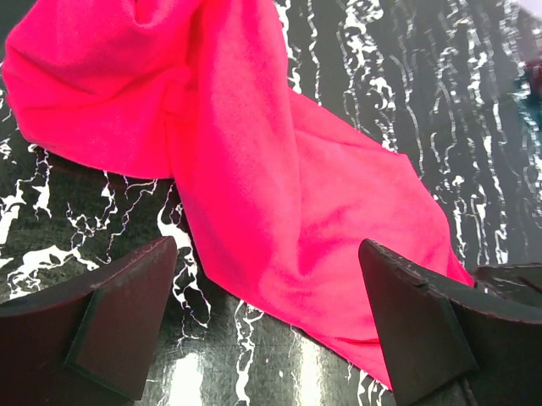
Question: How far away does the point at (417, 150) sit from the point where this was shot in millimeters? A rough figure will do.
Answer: 381 mm

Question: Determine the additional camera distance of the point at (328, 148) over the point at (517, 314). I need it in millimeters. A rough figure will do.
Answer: 226 mm

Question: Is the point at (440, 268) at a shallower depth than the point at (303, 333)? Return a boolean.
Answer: false

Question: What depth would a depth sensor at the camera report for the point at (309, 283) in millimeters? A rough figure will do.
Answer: 240 mm

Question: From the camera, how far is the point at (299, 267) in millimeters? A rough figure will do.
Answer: 232 mm

